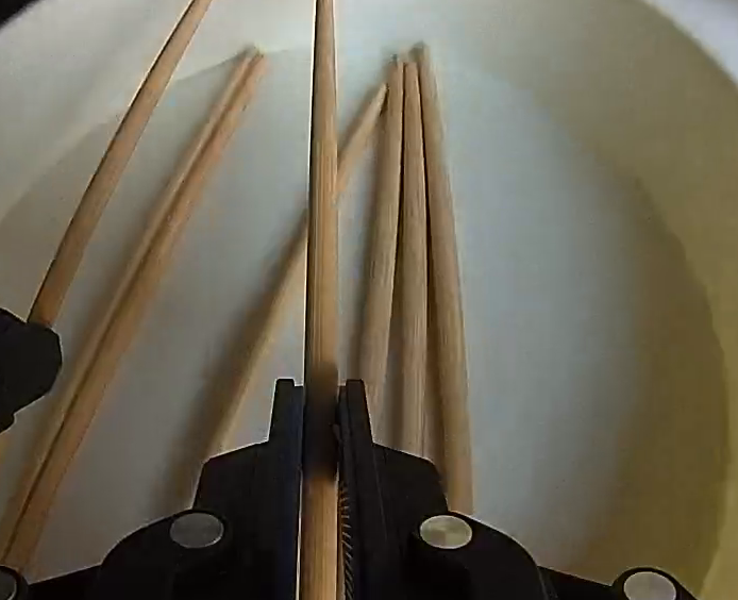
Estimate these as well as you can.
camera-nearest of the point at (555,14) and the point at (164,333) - The point at (555,14)
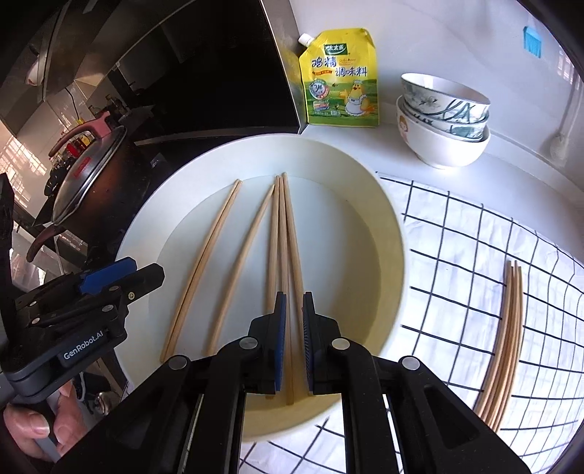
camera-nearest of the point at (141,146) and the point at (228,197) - The point at (228,197)
